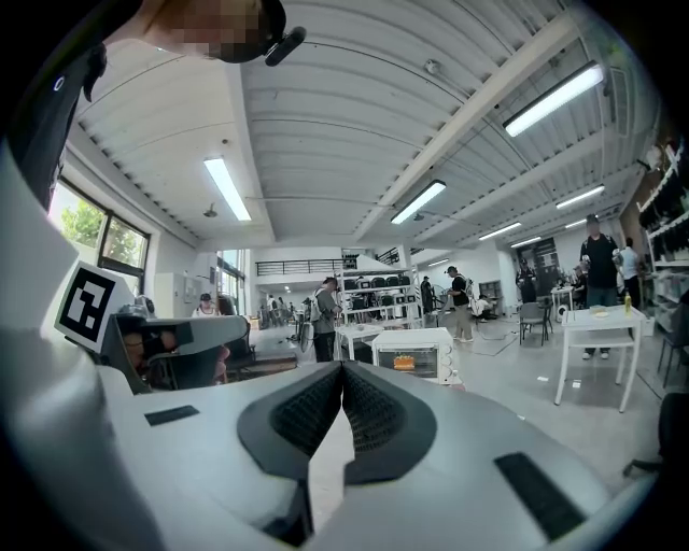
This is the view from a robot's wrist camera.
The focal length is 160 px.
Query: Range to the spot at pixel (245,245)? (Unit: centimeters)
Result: 319.6cm
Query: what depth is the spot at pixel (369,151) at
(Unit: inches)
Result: 63.7in
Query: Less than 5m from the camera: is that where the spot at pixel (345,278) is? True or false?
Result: true
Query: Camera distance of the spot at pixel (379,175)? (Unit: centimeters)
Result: 206.7cm
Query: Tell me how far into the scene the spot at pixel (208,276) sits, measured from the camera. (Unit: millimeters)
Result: 3419mm
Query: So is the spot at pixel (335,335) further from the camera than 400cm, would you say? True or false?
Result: false
